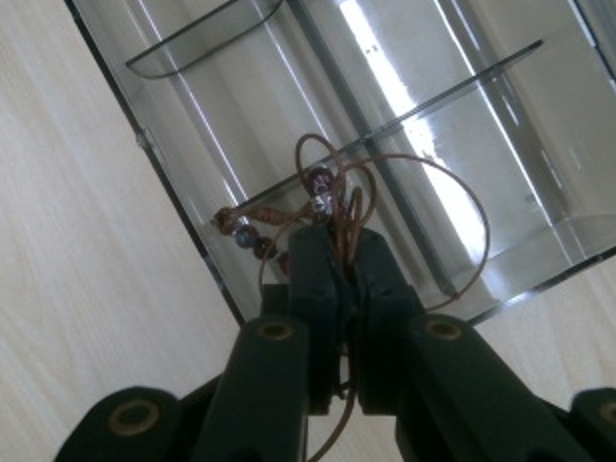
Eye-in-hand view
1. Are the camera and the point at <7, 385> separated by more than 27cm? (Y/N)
N
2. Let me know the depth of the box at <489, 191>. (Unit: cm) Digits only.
16.5
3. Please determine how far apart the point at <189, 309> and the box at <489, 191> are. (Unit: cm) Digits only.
12.4
